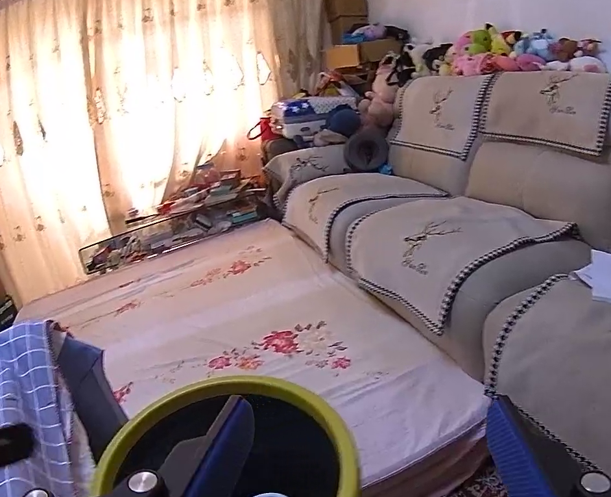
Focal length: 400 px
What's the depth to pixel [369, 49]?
2.22 m.

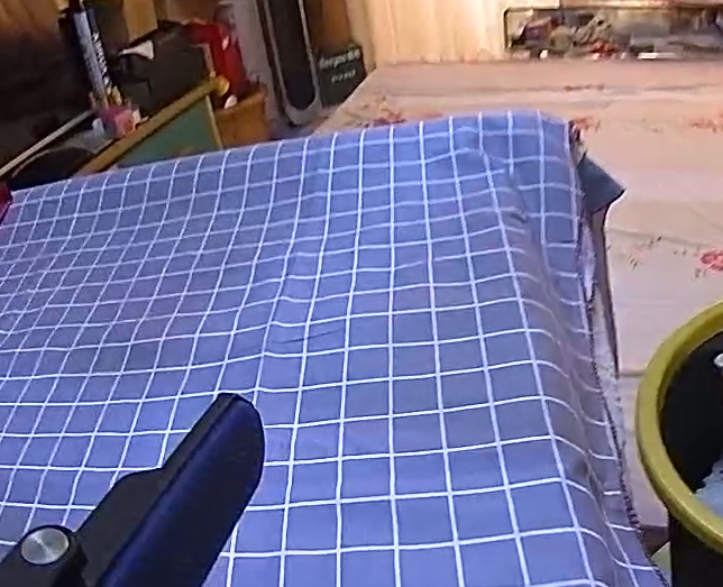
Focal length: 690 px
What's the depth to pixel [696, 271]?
1.20 m.

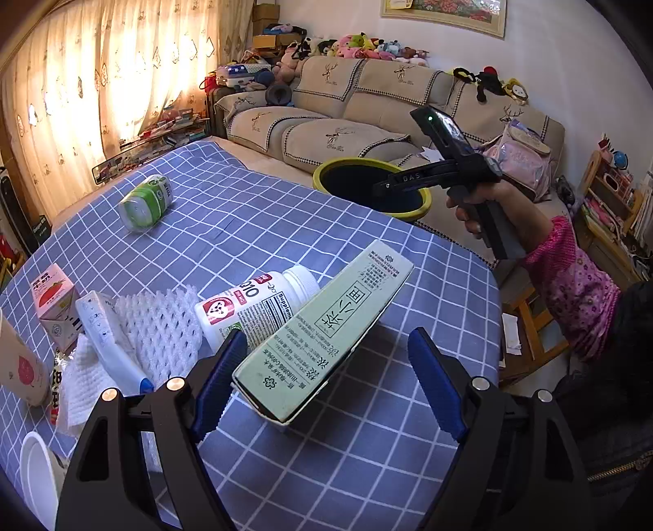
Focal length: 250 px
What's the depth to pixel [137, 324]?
0.15 m.

